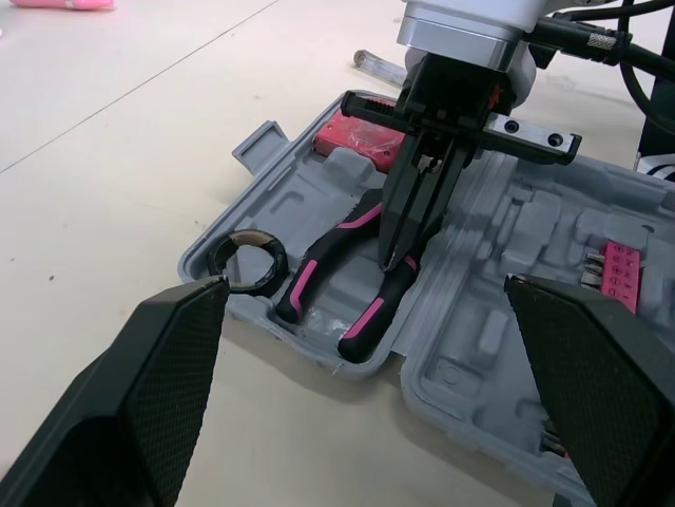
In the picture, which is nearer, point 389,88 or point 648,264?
point 648,264

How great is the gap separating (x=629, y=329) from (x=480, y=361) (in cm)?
11.6

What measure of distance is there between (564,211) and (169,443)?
238 millimetres

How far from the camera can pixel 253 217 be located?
0.238m

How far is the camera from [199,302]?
8.2cm

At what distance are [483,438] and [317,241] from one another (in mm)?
119

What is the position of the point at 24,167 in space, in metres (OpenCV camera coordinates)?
(-0.220, -0.066, 0.295)

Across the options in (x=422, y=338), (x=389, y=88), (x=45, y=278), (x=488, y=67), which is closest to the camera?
(x=488, y=67)

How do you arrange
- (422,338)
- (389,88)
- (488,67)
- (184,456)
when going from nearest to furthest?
(184,456), (488,67), (422,338), (389,88)

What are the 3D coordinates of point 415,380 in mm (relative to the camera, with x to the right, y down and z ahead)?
(34, 50, 171)

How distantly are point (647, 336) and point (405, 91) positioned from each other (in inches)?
6.45

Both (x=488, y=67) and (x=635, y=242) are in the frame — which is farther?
(x=635, y=242)

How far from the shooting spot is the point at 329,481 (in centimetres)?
15.9

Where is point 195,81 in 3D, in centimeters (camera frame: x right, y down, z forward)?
(-11.9, -15.4, 35.9)

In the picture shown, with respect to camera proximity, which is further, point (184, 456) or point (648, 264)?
point (648, 264)

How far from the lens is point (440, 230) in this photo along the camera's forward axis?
0.225 metres

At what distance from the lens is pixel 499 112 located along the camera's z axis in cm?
19.5

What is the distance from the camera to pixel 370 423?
0.558ft

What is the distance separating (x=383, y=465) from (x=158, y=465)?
11.6 centimetres

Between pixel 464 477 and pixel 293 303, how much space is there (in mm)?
101

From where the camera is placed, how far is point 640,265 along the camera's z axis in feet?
0.687

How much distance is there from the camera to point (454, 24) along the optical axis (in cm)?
14.1

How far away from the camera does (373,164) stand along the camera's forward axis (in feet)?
0.867
